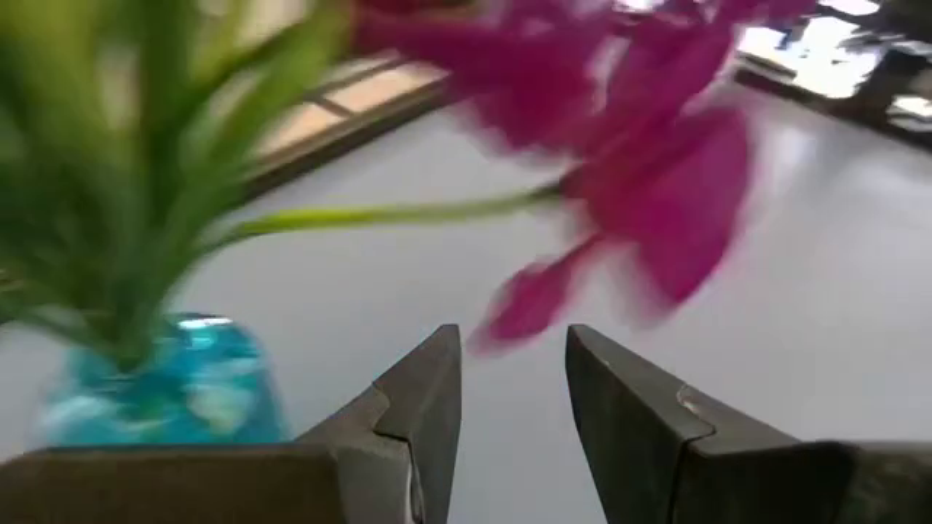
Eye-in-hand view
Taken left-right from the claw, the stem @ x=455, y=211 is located 23 mm to the left.
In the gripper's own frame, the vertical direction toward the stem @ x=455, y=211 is down.
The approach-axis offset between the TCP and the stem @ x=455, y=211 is 258 mm.
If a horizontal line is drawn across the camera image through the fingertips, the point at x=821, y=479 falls below it.
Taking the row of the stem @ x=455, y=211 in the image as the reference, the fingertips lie below it.
